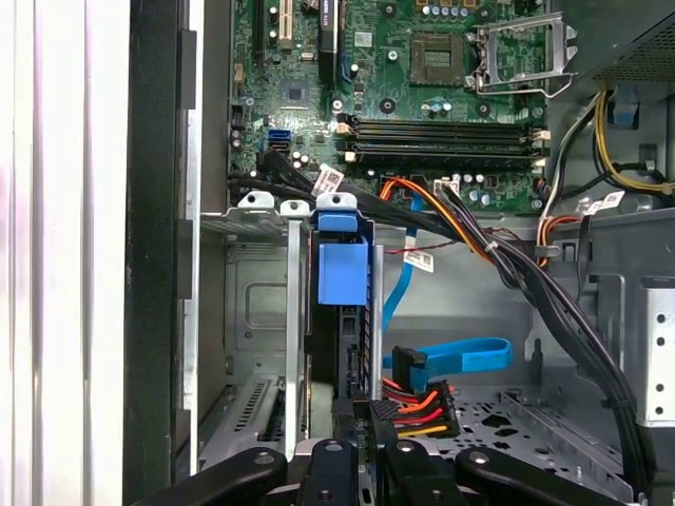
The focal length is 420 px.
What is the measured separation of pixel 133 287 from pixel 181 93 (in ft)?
0.261

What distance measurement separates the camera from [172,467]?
16.4 cm

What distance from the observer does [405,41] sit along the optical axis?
0.325 metres

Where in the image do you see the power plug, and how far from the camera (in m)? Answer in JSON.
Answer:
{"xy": [417, 406], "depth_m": 0.189}

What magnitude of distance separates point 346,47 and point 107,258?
254 mm

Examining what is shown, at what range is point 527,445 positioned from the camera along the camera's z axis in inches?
10.09

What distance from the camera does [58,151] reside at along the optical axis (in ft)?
1.099

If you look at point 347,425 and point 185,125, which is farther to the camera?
point 185,125

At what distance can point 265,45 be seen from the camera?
319 mm

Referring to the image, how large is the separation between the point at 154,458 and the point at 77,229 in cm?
24.4

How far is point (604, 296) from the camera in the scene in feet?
0.864

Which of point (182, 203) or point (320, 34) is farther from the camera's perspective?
point (320, 34)

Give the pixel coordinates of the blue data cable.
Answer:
(464, 353)

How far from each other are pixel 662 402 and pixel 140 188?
0.782ft

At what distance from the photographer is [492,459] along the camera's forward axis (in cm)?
10.1

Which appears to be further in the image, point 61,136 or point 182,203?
point 61,136

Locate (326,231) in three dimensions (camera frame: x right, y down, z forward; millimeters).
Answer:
(-4, -12, 182)

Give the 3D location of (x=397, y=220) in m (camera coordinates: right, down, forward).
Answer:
(0.039, -0.025, 0.268)

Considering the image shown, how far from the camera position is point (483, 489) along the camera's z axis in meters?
0.095
